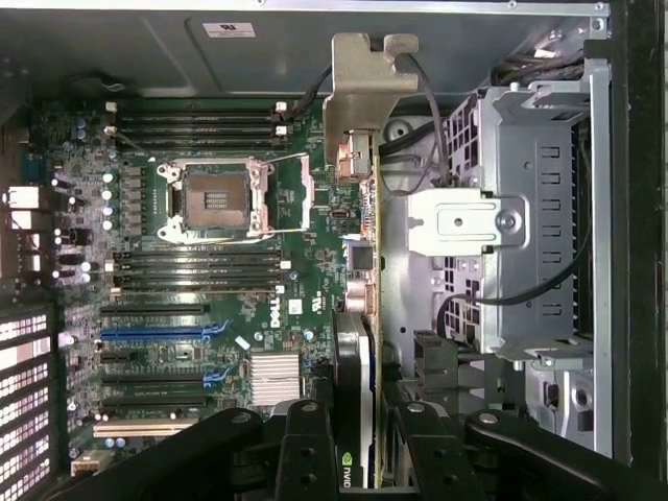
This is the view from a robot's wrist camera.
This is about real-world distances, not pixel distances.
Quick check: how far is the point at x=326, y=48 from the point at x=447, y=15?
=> 3.4 in
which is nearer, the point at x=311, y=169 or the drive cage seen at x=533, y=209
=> the drive cage seen at x=533, y=209
